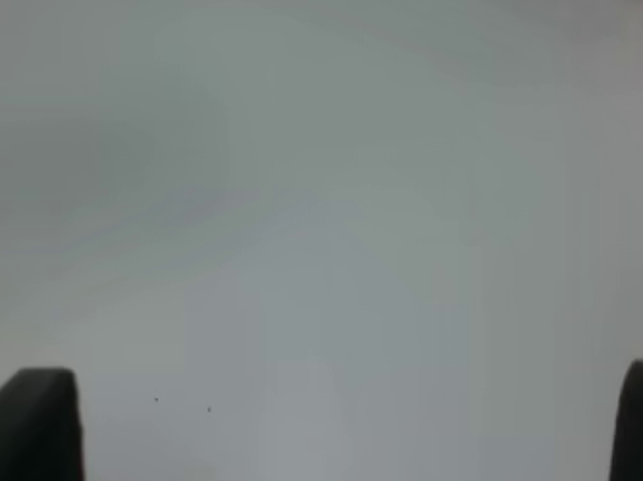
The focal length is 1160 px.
- How far apart, point to point, are the spot at pixel (566,170) and the spot at pixel (39,237) in m?
= 0.182
- the depth at the spot at pixel (526,324) in m?
= 0.382
- Let me know the depth of the spot at pixel (276,329). (in m)
= 0.375
- So how far away from us is the spot at pixel (295,233) in this picture in m?
= 0.392
- I want to know how far the spot at pixel (187,226) is from the camera. (in m)
= 0.391
- please estimate depth for the spot at pixel (566,170)
(in m)
= 0.410
